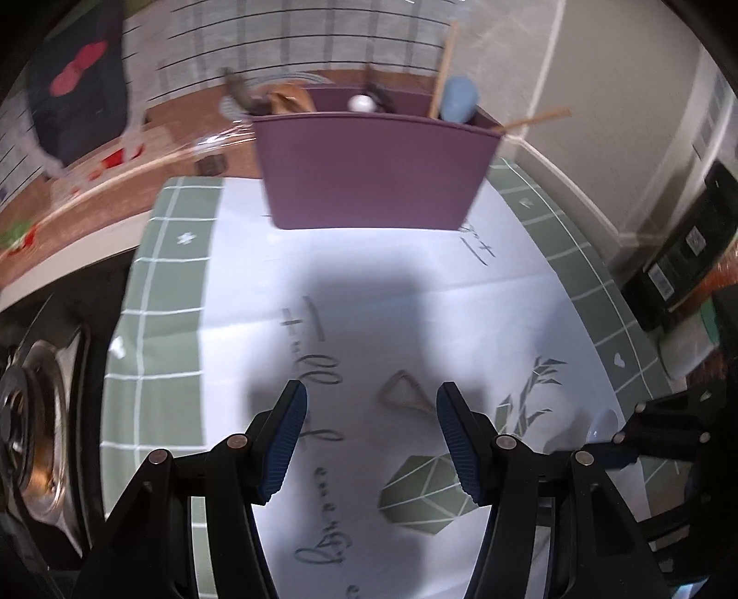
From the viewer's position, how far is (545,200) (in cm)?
26.6

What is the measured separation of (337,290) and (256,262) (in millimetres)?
68

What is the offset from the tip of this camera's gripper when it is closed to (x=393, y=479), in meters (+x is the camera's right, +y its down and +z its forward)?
(0.013, 0.056, 0.004)

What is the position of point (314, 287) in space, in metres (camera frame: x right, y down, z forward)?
(-0.039, -0.017, 0.196)

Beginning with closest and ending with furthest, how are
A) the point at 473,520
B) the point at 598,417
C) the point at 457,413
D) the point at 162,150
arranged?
the point at 457,413 < the point at 473,520 < the point at 598,417 < the point at 162,150

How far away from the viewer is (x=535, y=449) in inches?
5.68

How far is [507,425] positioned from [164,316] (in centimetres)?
24.1

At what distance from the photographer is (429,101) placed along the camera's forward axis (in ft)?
0.661

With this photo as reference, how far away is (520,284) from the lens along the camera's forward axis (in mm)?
218

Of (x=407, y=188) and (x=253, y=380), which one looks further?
(x=407, y=188)

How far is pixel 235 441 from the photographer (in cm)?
7.4

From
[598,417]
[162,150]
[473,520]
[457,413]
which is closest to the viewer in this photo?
[457,413]

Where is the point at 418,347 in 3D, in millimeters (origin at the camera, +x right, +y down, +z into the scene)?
(31, 23, 179)

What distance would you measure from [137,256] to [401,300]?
0.220 meters

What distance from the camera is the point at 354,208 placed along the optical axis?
0.219 meters

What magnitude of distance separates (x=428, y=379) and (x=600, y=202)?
27.6 cm

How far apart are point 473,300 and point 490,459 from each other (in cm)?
15.0

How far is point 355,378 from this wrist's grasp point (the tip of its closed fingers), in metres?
0.036

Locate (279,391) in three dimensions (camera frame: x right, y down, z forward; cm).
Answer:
(-5.3, 4.7, 15.5)

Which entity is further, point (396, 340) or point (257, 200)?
point (257, 200)

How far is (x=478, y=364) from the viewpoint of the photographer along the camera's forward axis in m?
0.176

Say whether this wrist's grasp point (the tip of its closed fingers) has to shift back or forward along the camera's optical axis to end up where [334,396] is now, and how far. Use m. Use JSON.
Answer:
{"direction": "forward", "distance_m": 0.027}

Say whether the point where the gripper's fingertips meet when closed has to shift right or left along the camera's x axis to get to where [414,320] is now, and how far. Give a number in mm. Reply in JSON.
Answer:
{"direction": "right", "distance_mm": 30}

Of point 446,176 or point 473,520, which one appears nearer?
point 473,520

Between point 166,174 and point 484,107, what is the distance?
14.73 inches

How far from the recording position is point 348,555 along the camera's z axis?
0.353ft

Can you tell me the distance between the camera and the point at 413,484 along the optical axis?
133mm
